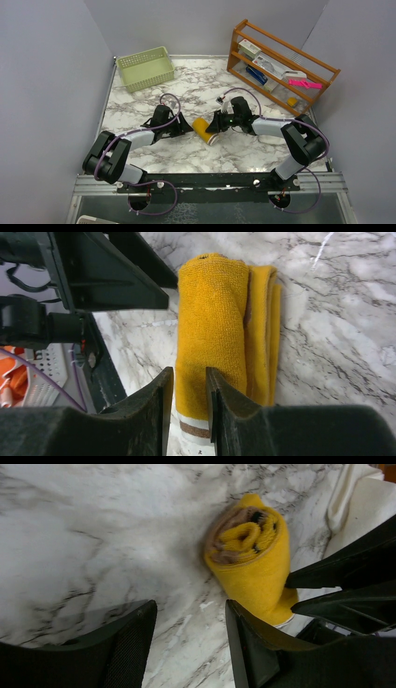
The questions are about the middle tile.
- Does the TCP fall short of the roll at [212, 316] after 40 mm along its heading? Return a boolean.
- false
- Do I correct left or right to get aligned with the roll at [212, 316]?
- right
